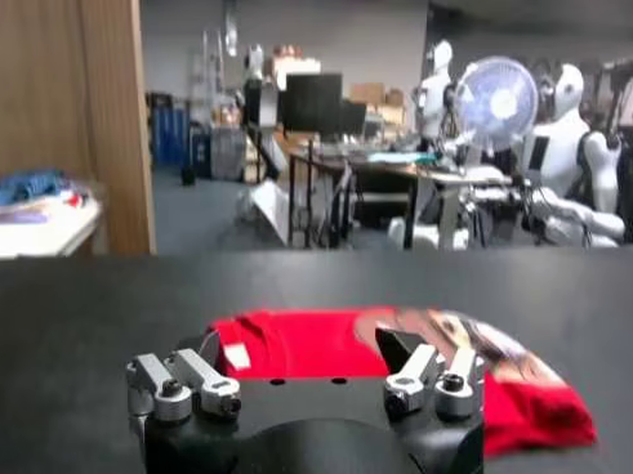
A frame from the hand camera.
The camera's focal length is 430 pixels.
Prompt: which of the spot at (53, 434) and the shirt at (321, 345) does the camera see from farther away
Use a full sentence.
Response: When the spot at (53, 434) and the shirt at (321, 345) are compared by camera distance, the farther is the shirt at (321, 345).

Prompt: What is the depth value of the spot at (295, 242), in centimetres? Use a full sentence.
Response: The distance between the lens and the spot at (295, 242) is 339.0 centimetres.

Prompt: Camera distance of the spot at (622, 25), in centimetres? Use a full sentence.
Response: In camera coordinates, the spot at (622, 25) has a depth of 638.0 centimetres.

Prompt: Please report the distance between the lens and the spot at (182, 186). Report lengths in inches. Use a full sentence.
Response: Along the camera's viewing axis, the spot at (182, 186) is 219.0 inches out.

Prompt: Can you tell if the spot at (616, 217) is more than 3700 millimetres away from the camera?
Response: No

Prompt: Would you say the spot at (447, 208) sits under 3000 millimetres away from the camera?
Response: Yes

